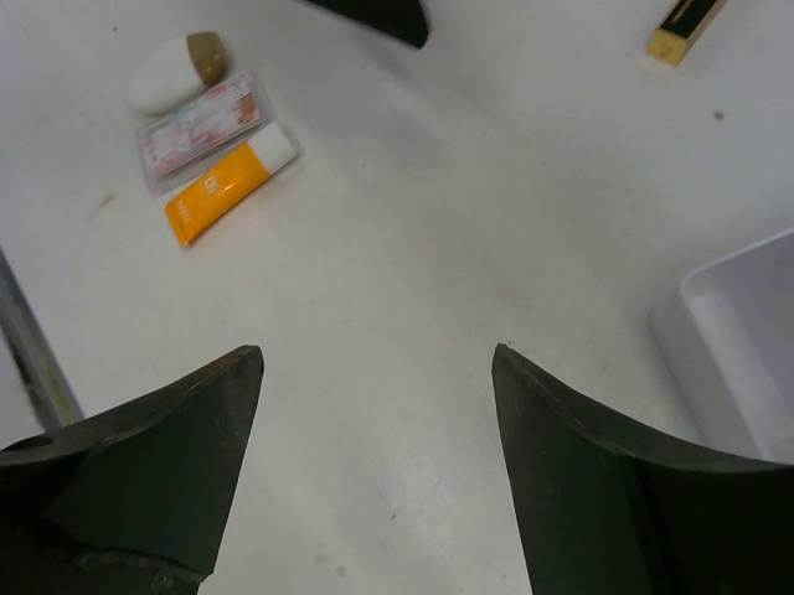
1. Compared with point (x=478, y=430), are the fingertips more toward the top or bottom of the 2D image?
top
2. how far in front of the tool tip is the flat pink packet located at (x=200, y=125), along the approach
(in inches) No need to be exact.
about 11 inches
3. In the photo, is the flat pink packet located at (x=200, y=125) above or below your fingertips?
above
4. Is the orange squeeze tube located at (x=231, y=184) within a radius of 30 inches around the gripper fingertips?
yep
